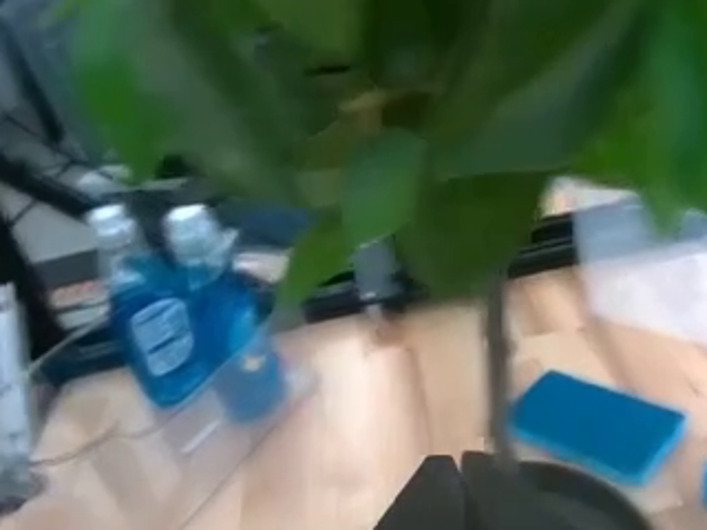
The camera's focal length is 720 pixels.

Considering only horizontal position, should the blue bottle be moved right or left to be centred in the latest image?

Right

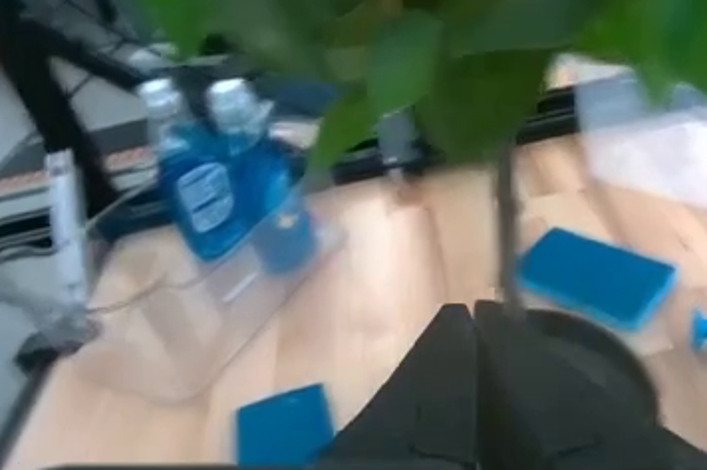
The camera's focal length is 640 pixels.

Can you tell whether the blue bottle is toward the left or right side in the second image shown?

Left

